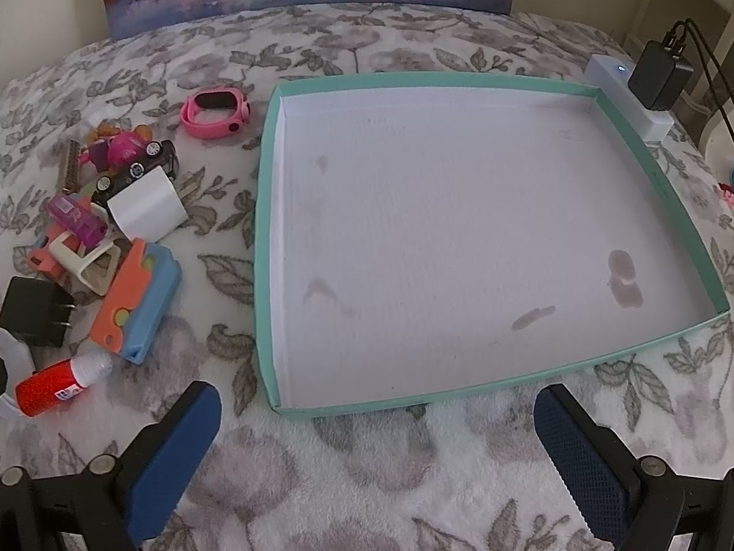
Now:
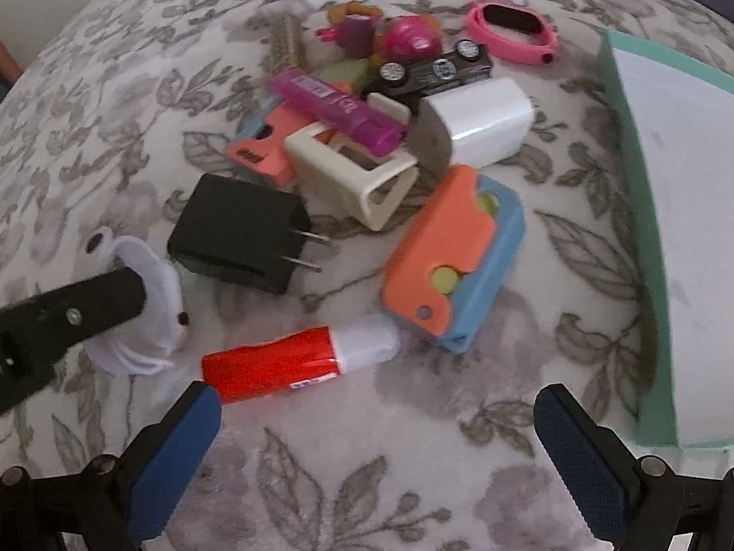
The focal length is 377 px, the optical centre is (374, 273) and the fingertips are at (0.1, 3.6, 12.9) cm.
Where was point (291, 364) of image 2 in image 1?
[53, 384]
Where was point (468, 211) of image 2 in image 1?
[135, 270]
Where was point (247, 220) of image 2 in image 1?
[31, 303]
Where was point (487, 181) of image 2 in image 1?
[150, 246]
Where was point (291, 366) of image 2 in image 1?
[53, 385]
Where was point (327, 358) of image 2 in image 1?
[70, 380]
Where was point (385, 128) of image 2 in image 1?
[90, 228]
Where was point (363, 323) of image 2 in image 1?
[89, 354]
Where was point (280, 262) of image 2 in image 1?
[52, 326]
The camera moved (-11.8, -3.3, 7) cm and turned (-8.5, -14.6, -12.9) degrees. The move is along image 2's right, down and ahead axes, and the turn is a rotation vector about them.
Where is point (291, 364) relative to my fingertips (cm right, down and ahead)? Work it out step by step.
Match in image 1: (53, 384)
Lens distortion: too large to triangulate
Depth by eye ≈ 12.9 cm
Right of the camera = (x − centre x) × depth / focal length = (291 − 374) × 12.9 / 377 = -2.8 cm
Down from the camera = (y − centre y) × depth / focal length = (364 − 273) × 12.9 / 377 = 3.1 cm
From the fingertips = (right, down, depth) − fingertips = (-2.8, 3.1, 12.9) − (0.1, 3.6, 12.9) = (-2.9, -0.5, 0.0) cm
Between the fingers? maybe
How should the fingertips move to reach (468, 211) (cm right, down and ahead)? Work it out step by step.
Match in image 1: (135, 270)
Lens distortion: too large to triangulate
Depth by eye ≈ 14.2 cm
Right of the camera = (x − centre x) × depth / focal length = (468 − 374) × 14.2 / 377 = 3.5 cm
Down from the camera = (y − centre y) × depth / focal length = (211 − 273) × 14.2 / 377 = -2.3 cm
From the fingertips = (right, down, depth) − fingertips = (3.5, -2.3, 14.2) − (0.1, 3.6, 12.9) = (3.4, -5.9, 1.3) cm
Between the fingers? no
